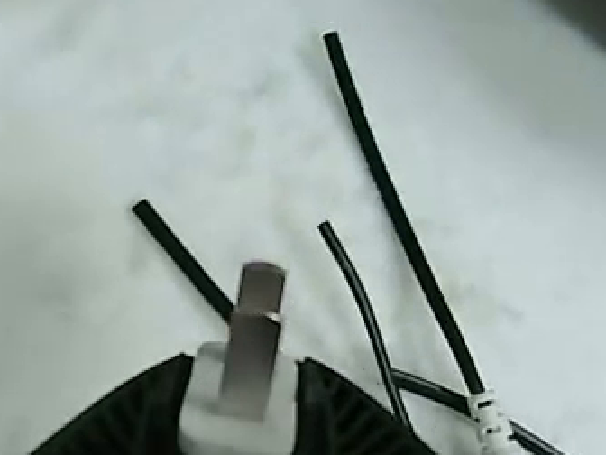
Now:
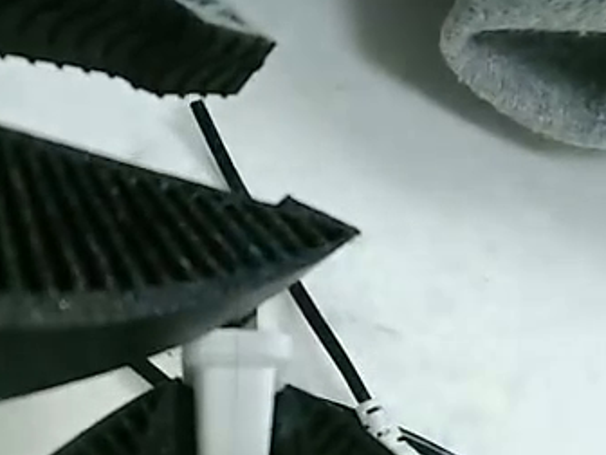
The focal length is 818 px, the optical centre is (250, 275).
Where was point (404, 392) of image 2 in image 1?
[519, 384]
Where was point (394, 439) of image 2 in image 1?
[504, 438]
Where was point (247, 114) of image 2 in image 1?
[381, 46]
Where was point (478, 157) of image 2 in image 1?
out of view
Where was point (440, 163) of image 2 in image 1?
[592, 117]
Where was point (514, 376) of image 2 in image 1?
out of view
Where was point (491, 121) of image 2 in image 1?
out of view
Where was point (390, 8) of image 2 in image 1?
out of view
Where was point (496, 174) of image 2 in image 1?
out of view
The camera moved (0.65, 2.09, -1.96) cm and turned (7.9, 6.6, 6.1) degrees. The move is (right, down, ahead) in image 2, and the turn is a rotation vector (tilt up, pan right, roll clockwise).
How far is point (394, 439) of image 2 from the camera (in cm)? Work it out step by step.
Match in image 1: (504, 438)
Lens distortion: small
Corrected for the turn = (504, 438) rotated by (-7.9, -6.6, -6.1) degrees = (433, 529)
Disparity in y = 529 - 439 = 90 px
Pixels from centre = 529 - 275 = 254 px
Depth = (focal length * move down - pixels from centre * move ahead) / disparity = (818 * 2.09 - 254 * (-1.96)) / 90 = (1709.62 - (-497.84)) / 90 = 2207.46 / 90 = 24.5 cm
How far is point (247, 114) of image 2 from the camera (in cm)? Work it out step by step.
Match in image 1: (381, 46)
Lens distortion: small
Corrected for the turn = (381, 46) rotated by (-7.9, -6.6, -6.1) degrees = (265, 158)
Disparity in y = 158 - 114 = 44 px
Pixels from centre = 158 - 275 = -117 px
Depth = (focal length * move down - pixels from centre * move ahead) / disparity = (818 * 2.09 - (-117) * (-1.96)) / 44 = (1709.62 - 229.32) / 44 = 1480.3 / 44 = 33.6 cm
